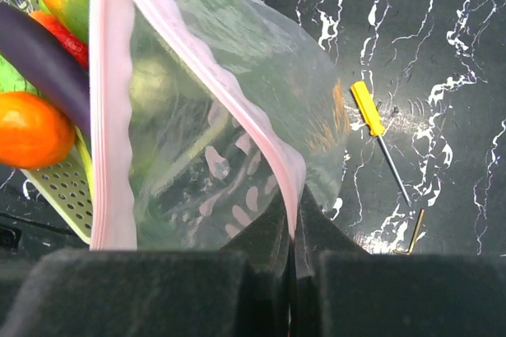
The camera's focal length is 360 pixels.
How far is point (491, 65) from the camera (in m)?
0.43
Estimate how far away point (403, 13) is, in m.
0.44
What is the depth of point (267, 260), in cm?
7.4
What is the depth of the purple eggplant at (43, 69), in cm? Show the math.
Real size: about 4.6 cm
Endpoints: (30, 82), (65, 49)
Size in pixels = sqrt((65 - 30)^2 + (82 - 49)^2) = 48 px
Distance from the camera = focal length * real size / size in pixels = 360 * 4.6 / 48 = 34.5 cm
